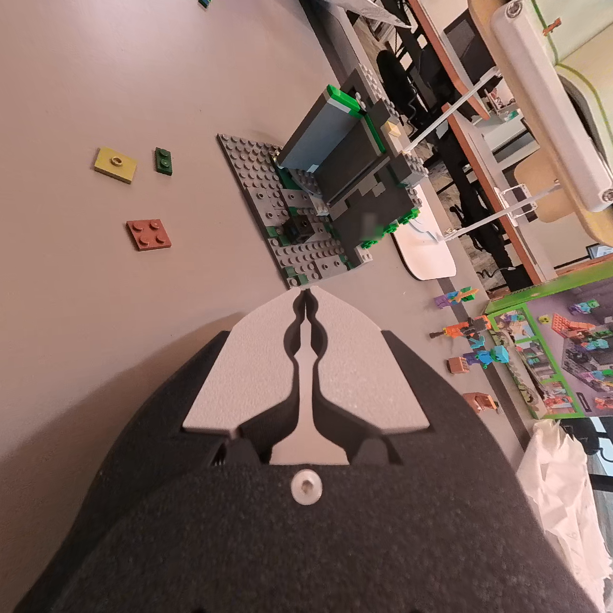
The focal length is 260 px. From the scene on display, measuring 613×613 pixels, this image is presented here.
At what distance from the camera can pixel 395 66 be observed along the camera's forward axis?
180.5 centimetres

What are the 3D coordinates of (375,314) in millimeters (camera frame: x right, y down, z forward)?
(65, 8, 241)

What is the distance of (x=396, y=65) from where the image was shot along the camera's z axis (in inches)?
71.16

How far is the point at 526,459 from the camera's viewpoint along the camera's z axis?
12.14 inches

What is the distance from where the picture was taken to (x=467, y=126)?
4.939 feet

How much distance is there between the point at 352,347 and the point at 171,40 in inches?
10.70

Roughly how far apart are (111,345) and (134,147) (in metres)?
0.117

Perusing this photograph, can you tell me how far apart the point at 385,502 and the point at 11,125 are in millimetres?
202

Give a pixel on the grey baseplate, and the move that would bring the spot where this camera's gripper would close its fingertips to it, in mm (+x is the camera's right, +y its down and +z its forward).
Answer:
[252, 166], offset (-42, -101, 57)

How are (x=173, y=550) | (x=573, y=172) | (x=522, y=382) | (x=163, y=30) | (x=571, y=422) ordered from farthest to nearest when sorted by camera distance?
(x=571, y=422)
(x=522, y=382)
(x=573, y=172)
(x=163, y=30)
(x=173, y=550)

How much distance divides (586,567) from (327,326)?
40.8 cm

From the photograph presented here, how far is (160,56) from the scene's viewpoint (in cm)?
18.5

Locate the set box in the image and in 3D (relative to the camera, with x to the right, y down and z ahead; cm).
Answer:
[557,351], at (36.7, 6.6, 37.6)

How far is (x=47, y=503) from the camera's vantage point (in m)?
0.087

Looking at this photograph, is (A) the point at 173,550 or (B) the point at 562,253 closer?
(A) the point at 173,550

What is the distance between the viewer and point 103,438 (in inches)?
3.97

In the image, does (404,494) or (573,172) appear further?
(573,172)

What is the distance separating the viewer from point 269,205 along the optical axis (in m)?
0.194

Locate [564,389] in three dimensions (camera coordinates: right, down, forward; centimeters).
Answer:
(38.5, 12.4, 38.3)
